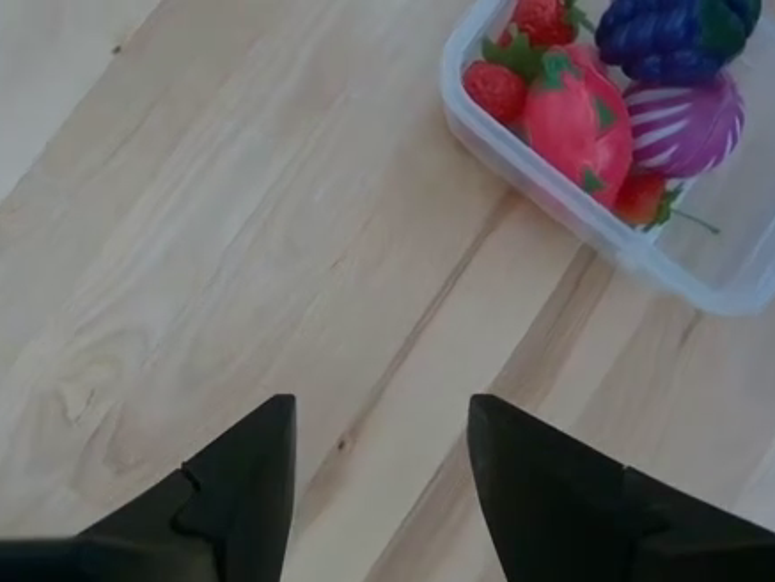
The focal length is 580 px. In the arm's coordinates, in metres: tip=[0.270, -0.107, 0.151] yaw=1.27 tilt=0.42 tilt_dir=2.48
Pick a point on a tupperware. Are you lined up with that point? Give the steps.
Tupperware: at (774, 178)
Where the gripper would land: (305, 381)
Error right in the image ≈ 0.241 m
Error up in the image ≈ 0.102 m
Image right, in the arm's axes = (cos(yaw), sin(yaw)) = (cos(1.27), sin(1.27)) = (0.296, 0.955)
Image up, in the arm's axes = (-sin(yaw), cos(yaw)) = (-0.955, 0.296)
Move = error right × image right + error up × image up = 0.241 × (0.296, 0.955) + 0.102 × (-0.955, 0.296) = (-0.026, 0.260) m
Target = tip + move = (0.270, -0.107) + (-0.026, 0.260) = (0.244, 0.153) m
Length of the move = √((-0.026)² + 0.260²) = 0.261 m
Lined up (within 0.02 m)? 0.261 ≥ 0.02, so no
